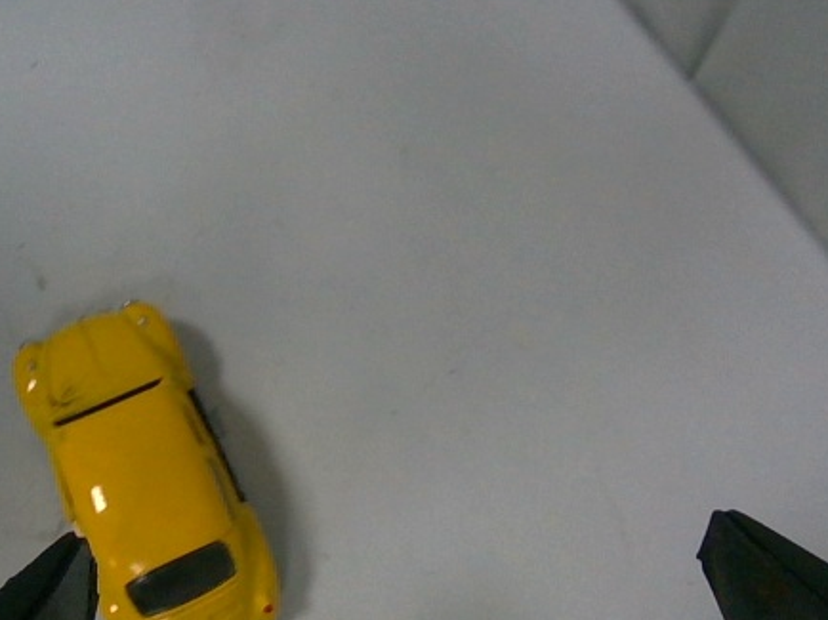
[request] Let me know the depth of the toy near (149, 493). Give it in millimeters. Return JSON.
[reply] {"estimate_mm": 183}
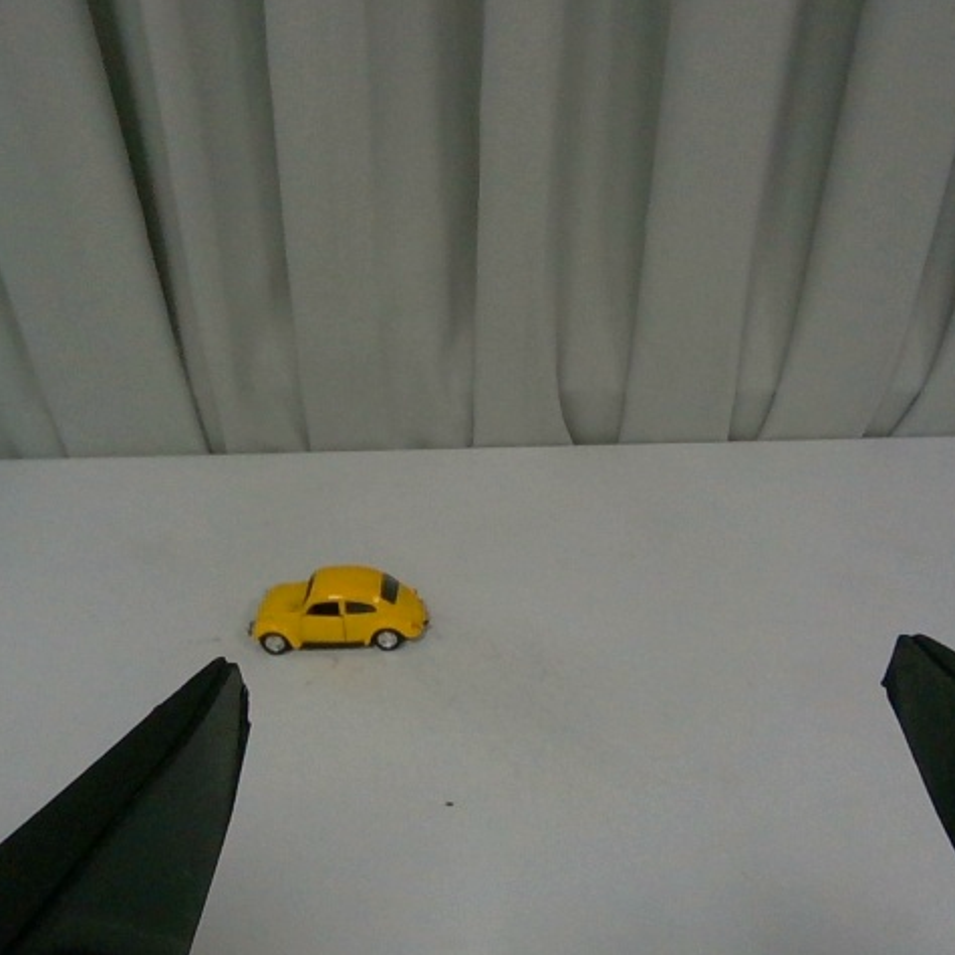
[request] Let me know the depth of the toy near (339, 609). Give it in millimeters. Return JSON.
[reply] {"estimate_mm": 452}
